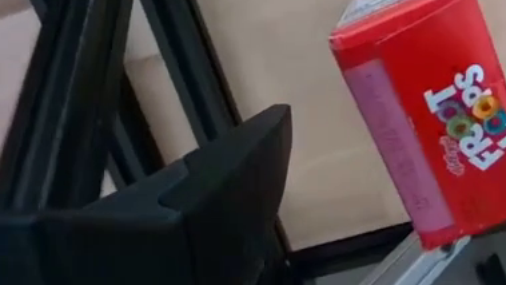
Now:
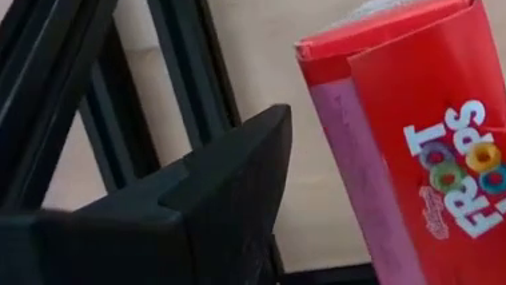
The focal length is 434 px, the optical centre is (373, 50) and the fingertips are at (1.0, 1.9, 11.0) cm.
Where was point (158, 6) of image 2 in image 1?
[156, 16]
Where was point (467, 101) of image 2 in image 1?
[470, 65]
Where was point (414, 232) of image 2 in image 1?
[438, 173]
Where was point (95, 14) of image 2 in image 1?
[114, 30]
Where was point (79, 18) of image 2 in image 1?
[101, 36]
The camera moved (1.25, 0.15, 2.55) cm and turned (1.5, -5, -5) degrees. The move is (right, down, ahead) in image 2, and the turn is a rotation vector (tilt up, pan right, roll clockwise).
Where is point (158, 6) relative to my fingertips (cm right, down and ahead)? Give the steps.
In image 1: (156, 16)
Lens distortion: small
With the camera's turn undone = (156, 16) rotated by (-1.5, 5, 5) degrees = (205, 12)
Shift in x = 205 - 158 = 47 px
Pixels from centre = 205 - 373 = -168 px
Depth = (focal length * move right - pixels from centre * move ahead) / shift = (434 * 1.25 - (-168) * 2.55) / 47 = (542.5 - (-428.4)) / 47 = 970.9 / 47 = 20.7 cm
Right of the camera = (x - centre x) * depth / focal length = (158 - 373) * 20.7 / 434 = -10.3 cm
Down from the camera = (y - centre y) * depth / focal length = (6 - 50) * 20.7 / 434 = -2.1 cm
Offset = (right, down, depth) - fingertips = (-10.3, -2.1, 20.7) - (1.0, 1.9, 11.0) = (-11.3, -4.0, 9.7) cm
Between the fingers? no
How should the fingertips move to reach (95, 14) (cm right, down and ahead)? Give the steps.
In image 1: (114, 30)
Lens distortion: small
With the camera's turn undone = (114, 30) rotated by (-1.5, 5, 5) degrees = (165, 22)
Shift in x = 165 - 95 = 70 px
Pixels from centre = 165 - 373 = -208 px
Depth = (focal length * move right - pixels from centre * move ahead) / shift = (434 * 1.25 - (-208) * 2.55) / 70 = (542.5 - (-530.4)) / 70 = 1072.9 / 70 = 15.3 cm
Right of the camera = (x - centre x) * depth / focal length = (95 - 373) * 15.3 / 434 = -9.8 cm
Down from the camera = (y - centre y) * depth / focal length = (14 - 50) * 15.3 / 434 = -1.3 cm
Offset = (right, down, depth) - fingertips = (-9.8, -1.3, 15.3) - (1.0, 1.9, 11.0) = (-10.8, -3.2, 4.3) cm
Between the fingers? no
